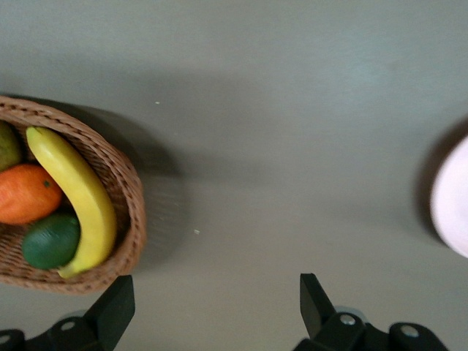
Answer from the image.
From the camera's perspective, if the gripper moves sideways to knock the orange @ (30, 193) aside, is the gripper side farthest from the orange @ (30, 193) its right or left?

right

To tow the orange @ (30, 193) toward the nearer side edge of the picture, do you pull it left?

yes

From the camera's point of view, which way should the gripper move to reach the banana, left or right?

left

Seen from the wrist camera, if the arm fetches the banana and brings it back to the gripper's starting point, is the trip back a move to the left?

no

